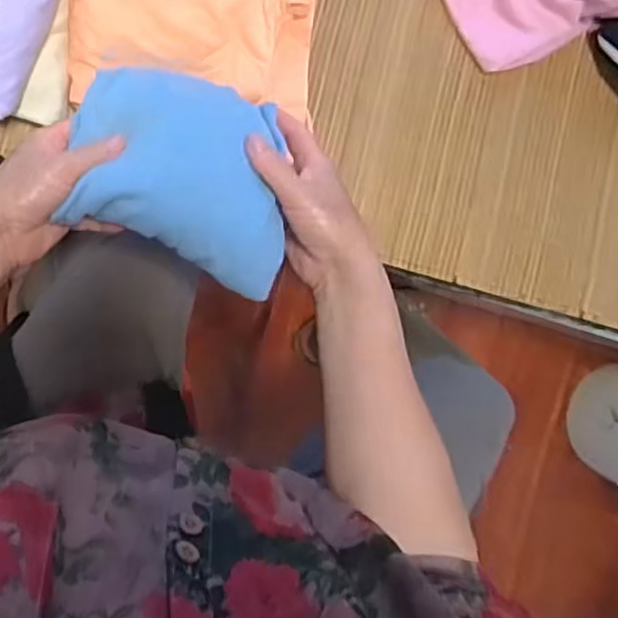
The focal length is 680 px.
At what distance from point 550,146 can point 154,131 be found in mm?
491

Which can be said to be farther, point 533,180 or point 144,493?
point 533,180

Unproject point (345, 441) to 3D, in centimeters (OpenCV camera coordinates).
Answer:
(1.8, 8.4, 49.7)

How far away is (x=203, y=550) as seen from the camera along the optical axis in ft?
1.173

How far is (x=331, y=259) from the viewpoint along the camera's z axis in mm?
492

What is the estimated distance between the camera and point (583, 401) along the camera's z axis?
128.0cm

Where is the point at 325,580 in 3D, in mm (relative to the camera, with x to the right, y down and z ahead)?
(2, 125, 363)

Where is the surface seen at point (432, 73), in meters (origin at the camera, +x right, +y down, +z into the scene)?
(0.124, -0.250, 0.719)

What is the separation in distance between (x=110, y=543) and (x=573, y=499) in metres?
1.162

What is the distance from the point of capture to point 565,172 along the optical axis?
0.788 metres

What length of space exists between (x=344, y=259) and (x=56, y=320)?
0.260 m

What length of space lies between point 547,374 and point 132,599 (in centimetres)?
109.5

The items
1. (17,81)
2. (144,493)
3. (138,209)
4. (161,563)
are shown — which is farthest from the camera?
(17,81)

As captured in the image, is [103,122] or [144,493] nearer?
[144,493]

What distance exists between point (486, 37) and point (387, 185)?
0.186 meters

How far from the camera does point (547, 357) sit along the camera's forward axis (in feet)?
4.239

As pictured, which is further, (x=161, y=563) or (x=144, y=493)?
(x=144, y=493)

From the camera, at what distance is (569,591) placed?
140.5 centimetres

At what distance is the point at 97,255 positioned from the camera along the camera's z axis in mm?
596

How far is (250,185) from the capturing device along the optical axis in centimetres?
47.2

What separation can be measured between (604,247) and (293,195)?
0.454 meters

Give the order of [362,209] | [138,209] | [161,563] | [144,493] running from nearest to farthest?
[161,563]
[144,493]
[138,209]
[362,209]

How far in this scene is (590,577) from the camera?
1.396 meters
